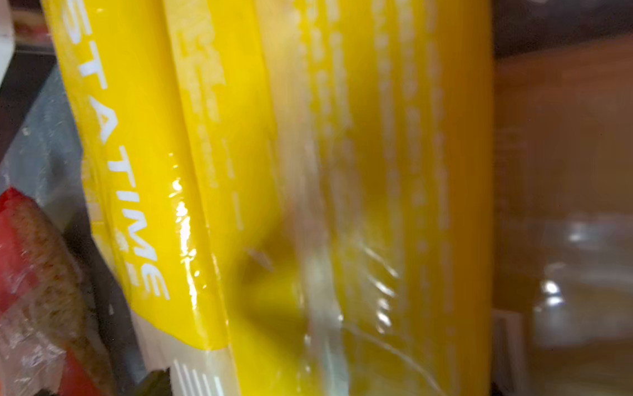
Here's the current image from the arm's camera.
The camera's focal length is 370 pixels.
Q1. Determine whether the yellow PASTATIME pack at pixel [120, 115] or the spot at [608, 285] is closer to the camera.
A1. the spot at [608, 285]

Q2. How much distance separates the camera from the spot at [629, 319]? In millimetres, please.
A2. around 69 millimetres

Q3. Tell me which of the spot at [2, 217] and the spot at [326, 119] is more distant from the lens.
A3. the spot at [2, 217]

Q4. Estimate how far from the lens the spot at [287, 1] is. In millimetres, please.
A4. around 69 millimetres

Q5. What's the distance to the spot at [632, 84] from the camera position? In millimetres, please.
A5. around 63 millimetres

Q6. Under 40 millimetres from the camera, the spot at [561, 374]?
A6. nope

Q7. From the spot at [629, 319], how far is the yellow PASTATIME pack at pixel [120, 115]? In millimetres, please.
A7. around 135 millimetres

